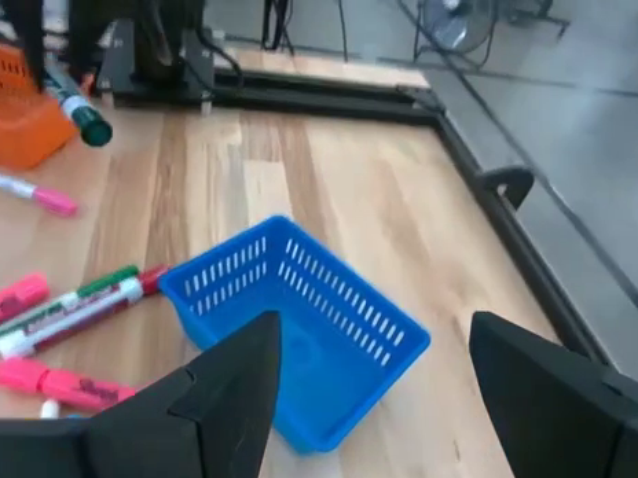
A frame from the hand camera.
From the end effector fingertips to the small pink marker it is 385 mm.
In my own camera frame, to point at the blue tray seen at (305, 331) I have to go down.
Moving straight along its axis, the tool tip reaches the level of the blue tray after 208 mm.
